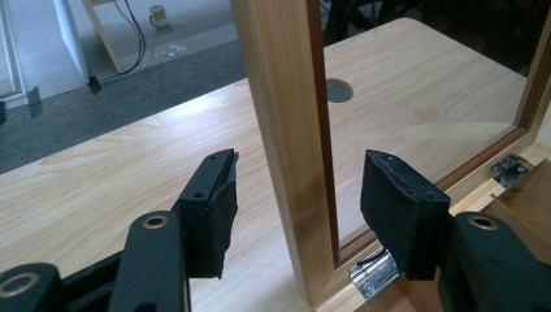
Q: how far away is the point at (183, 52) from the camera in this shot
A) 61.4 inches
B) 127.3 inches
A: A
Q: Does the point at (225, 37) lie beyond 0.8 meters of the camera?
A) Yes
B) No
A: A
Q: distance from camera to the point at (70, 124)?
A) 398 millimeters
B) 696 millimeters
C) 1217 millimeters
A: C
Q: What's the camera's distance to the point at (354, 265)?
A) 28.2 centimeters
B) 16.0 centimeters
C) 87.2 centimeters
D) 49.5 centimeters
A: B
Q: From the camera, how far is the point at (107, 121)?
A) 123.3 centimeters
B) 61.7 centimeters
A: A
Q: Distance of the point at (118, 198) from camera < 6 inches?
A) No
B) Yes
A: A
